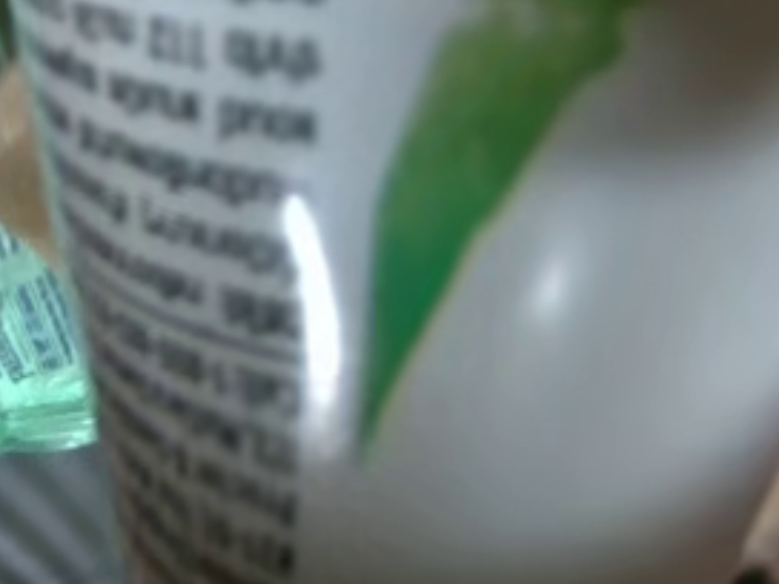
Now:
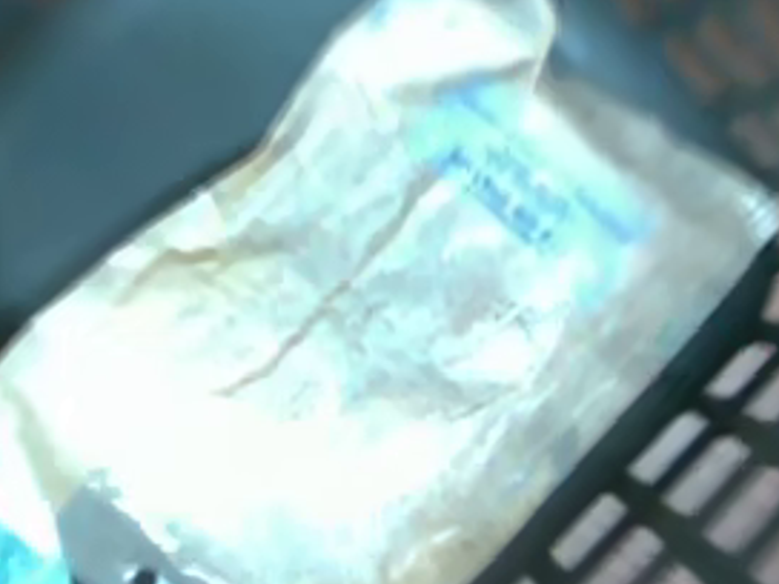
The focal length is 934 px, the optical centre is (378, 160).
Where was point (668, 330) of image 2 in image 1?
out of view
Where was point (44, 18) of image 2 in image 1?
out of view
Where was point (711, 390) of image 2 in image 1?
out of view
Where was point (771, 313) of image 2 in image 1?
out of view
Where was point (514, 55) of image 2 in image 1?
out of view
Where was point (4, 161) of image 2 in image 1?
out of view
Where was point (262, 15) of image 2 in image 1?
out of view
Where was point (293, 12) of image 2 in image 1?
out of view
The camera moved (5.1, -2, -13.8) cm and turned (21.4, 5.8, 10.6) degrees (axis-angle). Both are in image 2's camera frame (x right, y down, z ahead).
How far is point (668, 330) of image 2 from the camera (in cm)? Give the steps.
In image 1: out of view, so can't triangulate
Estimated depth ≈ 28.8 cm
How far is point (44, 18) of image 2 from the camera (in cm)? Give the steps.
In image 1: out of view, so can't triangulate
Estimated depth ≈ 28.3 cm
